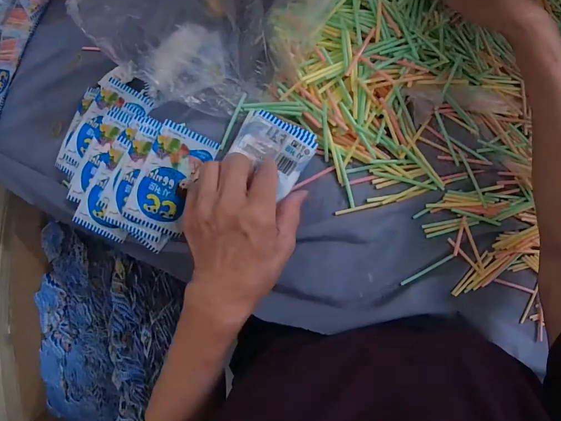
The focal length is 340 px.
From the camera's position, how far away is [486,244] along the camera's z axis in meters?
0.32

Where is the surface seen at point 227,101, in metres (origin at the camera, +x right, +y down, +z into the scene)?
(-0.055, -0.112, 0.338)

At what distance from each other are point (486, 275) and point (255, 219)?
0.25 m

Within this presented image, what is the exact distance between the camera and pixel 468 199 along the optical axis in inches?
12.52

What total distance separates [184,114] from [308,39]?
14.9 centimetres

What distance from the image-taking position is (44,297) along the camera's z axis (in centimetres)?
62.7

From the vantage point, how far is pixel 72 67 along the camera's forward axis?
14.40 inches

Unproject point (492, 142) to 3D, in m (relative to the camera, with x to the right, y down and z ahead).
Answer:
(0.226, -0.082, 0.317)

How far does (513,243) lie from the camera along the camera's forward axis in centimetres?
30.9

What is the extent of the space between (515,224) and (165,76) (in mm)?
394

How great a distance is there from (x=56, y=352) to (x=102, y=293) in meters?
0.21

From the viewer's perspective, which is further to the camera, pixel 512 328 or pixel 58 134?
pixel 58 134

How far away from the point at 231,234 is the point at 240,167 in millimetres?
62

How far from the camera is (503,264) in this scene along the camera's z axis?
31.3 cm

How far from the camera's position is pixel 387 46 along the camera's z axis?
0.29 metres

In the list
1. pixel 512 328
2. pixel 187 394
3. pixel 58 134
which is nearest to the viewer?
pixel 187 394

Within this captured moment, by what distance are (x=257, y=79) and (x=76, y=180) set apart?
216mm

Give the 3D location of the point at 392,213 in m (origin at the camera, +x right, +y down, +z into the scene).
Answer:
(0.111, 0.002, 0.328)

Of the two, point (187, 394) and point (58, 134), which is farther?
point (58, 134)

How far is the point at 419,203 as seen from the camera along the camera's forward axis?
1.064 ft

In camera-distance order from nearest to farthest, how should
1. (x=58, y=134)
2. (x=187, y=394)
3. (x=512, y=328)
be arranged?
(x=187, y=394) < (x=512, y=328) < (x=58, y=134)

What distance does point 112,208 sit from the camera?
1.082 feet
